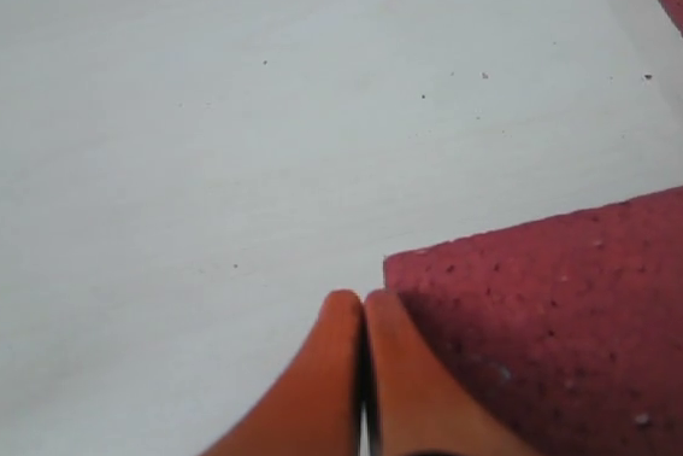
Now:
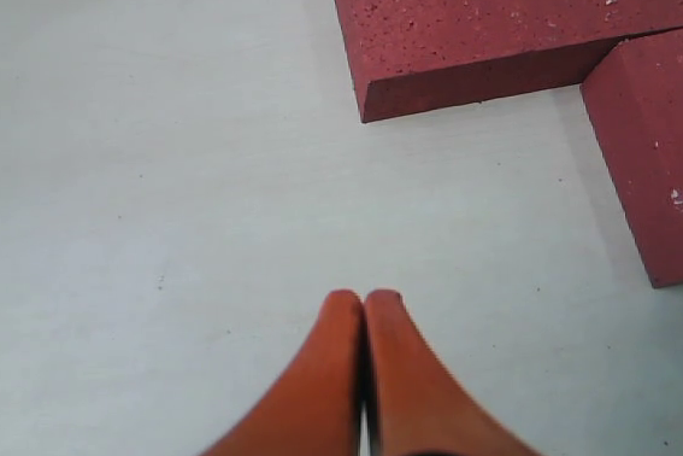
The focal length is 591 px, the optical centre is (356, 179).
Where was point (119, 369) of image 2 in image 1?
out of view
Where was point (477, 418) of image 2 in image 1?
on the gripper
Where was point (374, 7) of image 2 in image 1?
out of view
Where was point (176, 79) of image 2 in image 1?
out of view
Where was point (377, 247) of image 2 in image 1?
out of view
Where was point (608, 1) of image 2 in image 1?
out of view
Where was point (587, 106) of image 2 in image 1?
out of view
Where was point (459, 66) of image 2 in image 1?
out of view
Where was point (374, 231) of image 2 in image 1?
out of view
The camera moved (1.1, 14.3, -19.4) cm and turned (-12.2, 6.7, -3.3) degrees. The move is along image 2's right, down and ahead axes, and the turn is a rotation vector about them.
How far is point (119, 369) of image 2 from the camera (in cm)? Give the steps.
Same point in image 1: out of view, so can't triangulate
Estimated depth ≈ 28.7 cm
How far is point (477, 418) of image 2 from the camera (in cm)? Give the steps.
Same point in image 1: it moves with the camera, so can't triangulate
Estimated depth ≈ 7.3 cm
